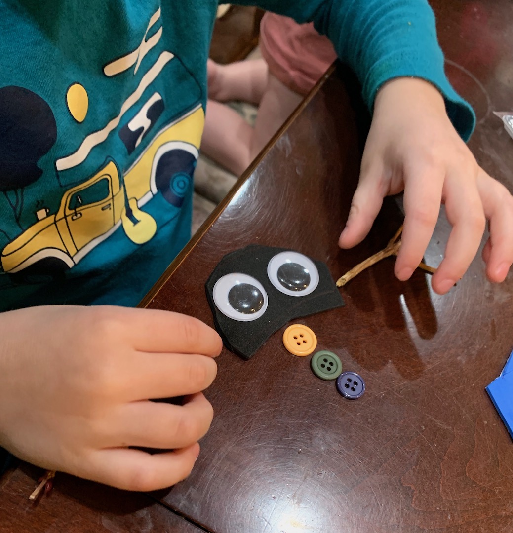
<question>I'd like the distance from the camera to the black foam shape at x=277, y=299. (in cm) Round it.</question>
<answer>34 cm.</answer>
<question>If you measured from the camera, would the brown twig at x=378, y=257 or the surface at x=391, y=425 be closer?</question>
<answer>The surface at x=391, y=425.</answer>
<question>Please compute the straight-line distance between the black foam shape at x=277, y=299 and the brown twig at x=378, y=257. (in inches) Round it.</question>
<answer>3 in.</answer>
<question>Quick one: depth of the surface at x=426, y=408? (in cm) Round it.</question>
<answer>33 cm.</answer>
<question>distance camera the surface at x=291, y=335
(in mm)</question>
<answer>334 mm.</answer>
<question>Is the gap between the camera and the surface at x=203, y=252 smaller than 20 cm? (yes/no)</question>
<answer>No.</answer>
